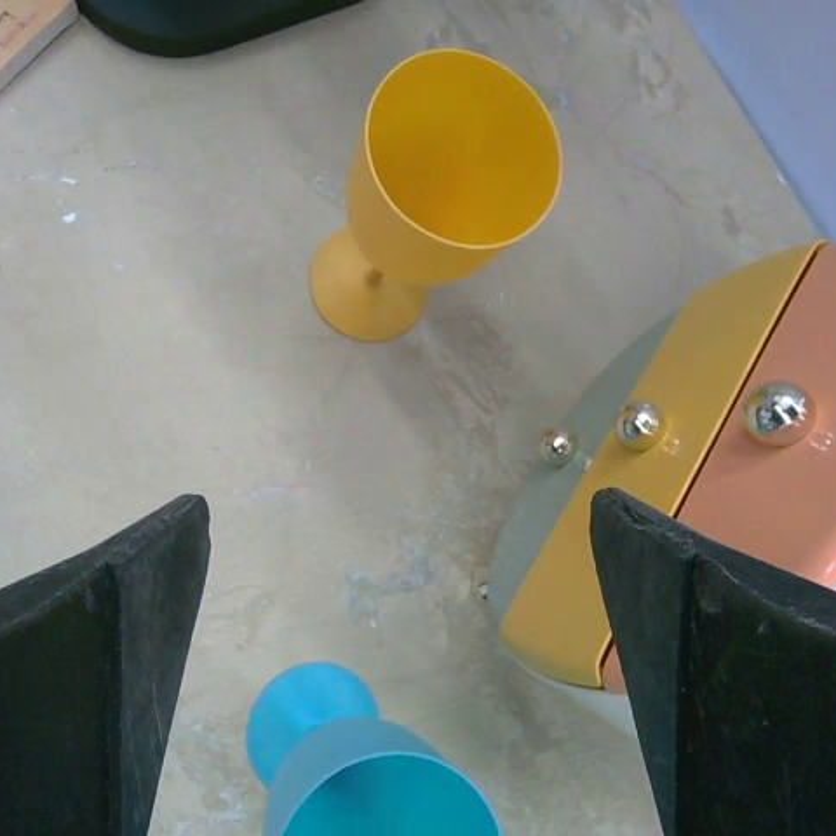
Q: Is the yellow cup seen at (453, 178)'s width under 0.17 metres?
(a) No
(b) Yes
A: b
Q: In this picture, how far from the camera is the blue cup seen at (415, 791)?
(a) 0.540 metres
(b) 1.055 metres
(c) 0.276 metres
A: c
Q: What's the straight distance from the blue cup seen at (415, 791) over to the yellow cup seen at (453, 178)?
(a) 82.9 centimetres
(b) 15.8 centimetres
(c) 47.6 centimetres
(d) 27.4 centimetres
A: d
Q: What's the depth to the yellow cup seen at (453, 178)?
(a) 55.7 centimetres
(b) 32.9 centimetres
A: b
